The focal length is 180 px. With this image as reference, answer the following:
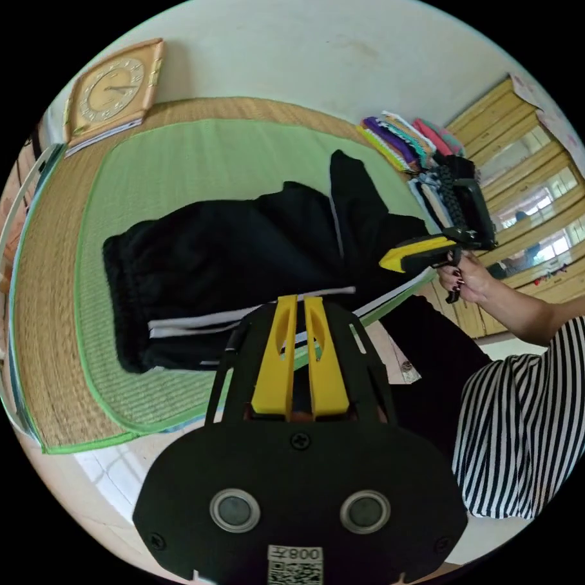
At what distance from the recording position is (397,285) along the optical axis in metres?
0.34

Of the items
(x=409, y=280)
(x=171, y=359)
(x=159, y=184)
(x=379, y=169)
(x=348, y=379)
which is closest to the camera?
(x=348, y=379)

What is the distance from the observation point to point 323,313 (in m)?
0.10

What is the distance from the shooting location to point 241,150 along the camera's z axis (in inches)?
12.89

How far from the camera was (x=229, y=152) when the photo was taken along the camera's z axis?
31.4 centimetres

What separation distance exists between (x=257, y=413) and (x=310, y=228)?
295 millimetres

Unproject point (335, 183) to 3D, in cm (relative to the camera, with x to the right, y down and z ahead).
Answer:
(10.0, -26.2, 38.3)

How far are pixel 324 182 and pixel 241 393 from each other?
44.7 cm

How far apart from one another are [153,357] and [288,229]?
25.7cm

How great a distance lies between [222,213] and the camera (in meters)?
0.25

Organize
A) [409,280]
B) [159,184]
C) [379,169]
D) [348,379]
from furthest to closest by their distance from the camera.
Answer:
[379,169] → [409,280] → [159,184] → [348,379]

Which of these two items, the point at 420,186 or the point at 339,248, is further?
the point at 420,186

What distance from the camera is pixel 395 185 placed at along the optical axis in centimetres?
56.9

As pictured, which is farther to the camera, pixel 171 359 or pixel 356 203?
pixel 356 203

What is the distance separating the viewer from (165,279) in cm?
18.6

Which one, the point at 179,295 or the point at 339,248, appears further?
the point at 339,248

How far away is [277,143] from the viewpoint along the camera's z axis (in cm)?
38.0

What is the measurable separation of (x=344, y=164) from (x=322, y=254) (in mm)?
338

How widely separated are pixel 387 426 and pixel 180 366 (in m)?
0.20

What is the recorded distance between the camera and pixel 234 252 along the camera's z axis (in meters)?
0.24

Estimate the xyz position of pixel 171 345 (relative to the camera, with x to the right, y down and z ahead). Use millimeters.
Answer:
(-129, 54, 163)

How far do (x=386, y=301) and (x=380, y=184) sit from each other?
0.44 m

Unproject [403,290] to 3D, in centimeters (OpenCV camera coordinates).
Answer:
(24.1, -0.8, 34.9)
